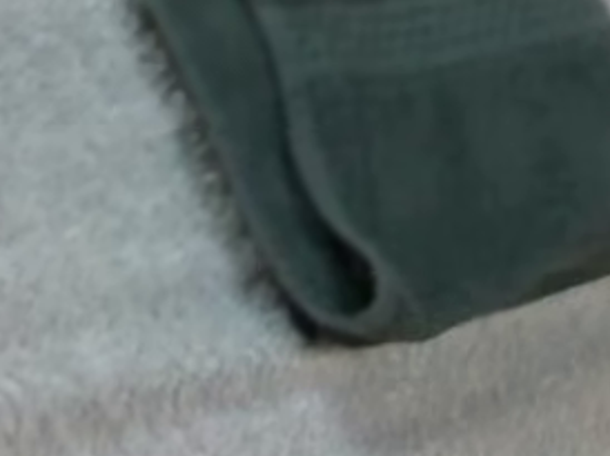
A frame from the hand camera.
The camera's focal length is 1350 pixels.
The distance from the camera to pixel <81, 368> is 33.0 cm.
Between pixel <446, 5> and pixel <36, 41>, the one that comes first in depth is pixel <36, 41>.
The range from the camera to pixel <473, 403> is 38.4 cm.
